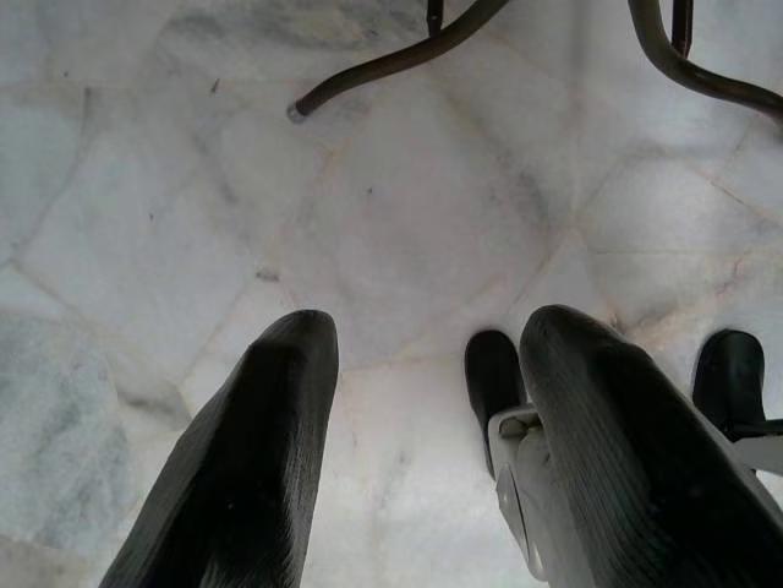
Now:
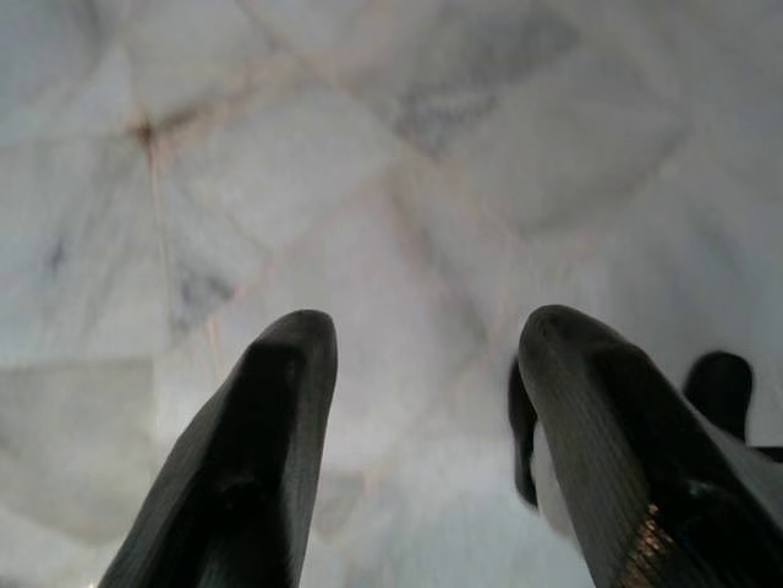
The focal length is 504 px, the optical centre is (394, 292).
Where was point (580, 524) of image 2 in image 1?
on the gripper
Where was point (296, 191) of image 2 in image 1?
hidden
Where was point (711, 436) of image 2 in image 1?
on the gripper
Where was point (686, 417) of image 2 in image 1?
on the gripper
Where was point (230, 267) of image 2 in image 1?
hidden
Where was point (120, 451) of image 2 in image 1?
out of view
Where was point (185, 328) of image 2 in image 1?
hidden
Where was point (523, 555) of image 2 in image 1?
out of view
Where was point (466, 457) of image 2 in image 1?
out of view
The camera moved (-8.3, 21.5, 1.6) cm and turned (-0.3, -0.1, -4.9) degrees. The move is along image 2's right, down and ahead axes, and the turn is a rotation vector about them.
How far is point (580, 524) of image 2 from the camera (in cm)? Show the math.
In image 1: it moves with the camera, so can't triangulate
Depth: about 7.8 cm
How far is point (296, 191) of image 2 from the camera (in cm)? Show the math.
In image 1: hidden, so can't triangulate
Depth: about 67.6 cm
